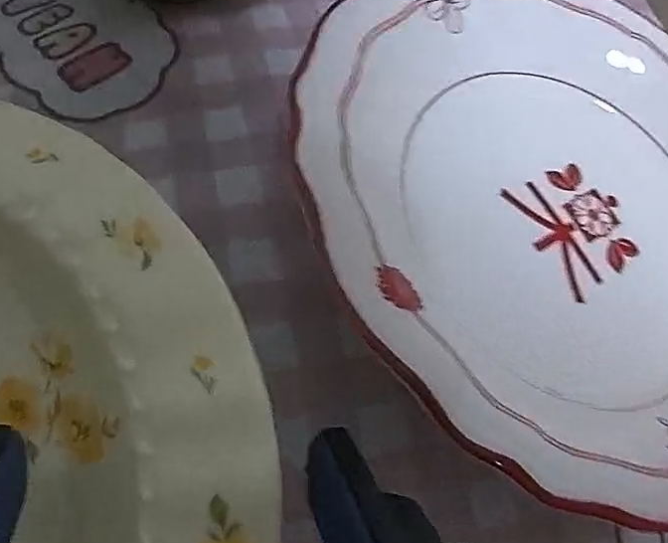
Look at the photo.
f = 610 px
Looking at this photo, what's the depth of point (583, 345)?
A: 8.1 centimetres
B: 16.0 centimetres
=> B
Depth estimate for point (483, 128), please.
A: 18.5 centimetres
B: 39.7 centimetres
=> A
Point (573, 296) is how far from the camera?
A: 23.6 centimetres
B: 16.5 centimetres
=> B
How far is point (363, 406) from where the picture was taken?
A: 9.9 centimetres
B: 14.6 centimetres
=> B
